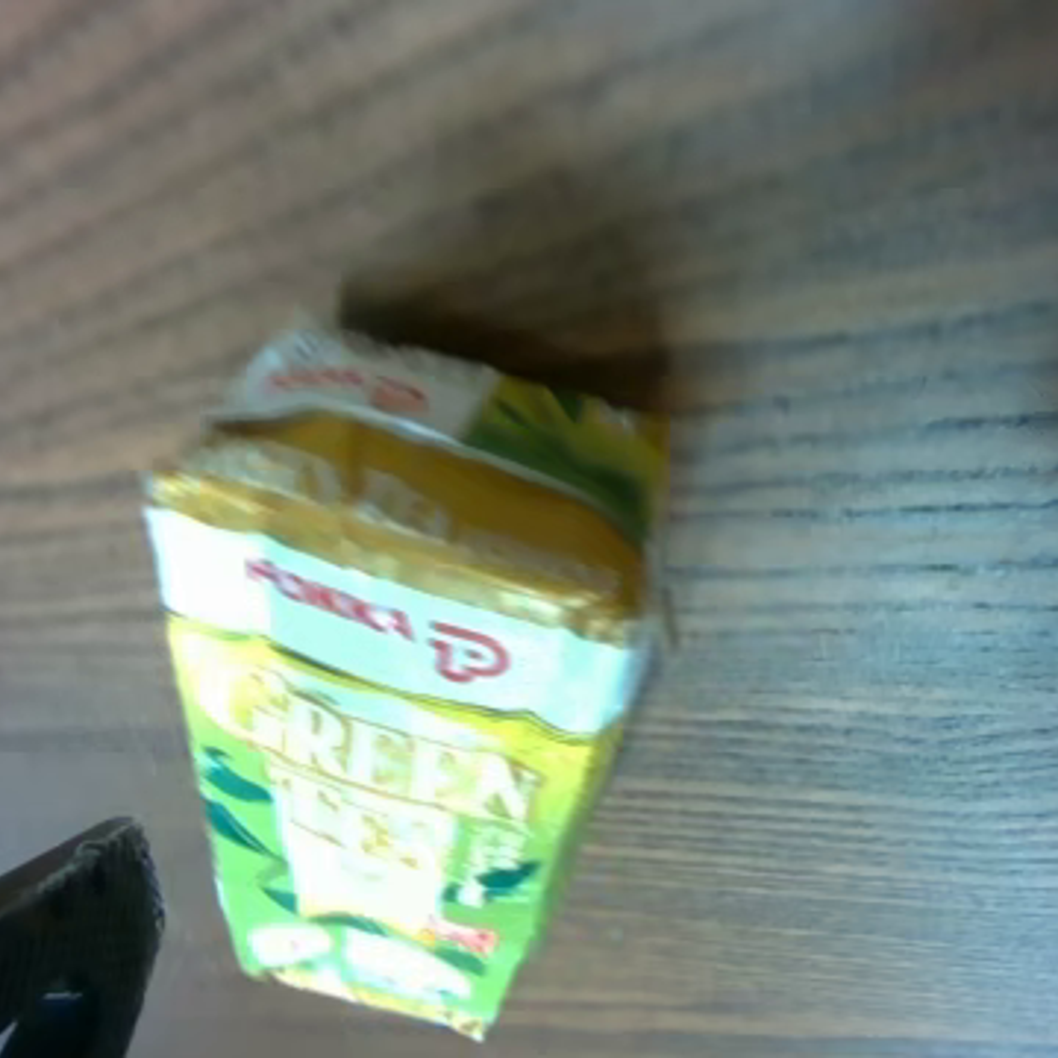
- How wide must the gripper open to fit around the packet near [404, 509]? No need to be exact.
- Around 5 centimetres
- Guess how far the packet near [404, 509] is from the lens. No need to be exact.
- Around 10 centimetres
